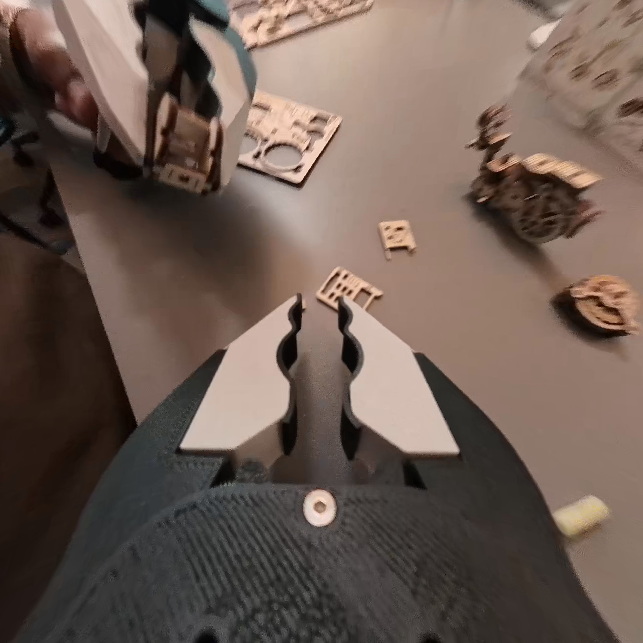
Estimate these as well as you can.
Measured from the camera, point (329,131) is 0.243 metres away.
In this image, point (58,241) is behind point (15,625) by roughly 0.891 metres.
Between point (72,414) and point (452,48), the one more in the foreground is point (72,414).
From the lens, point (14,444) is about 0.128 metres away.
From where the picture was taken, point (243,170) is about 0.227 metres away.
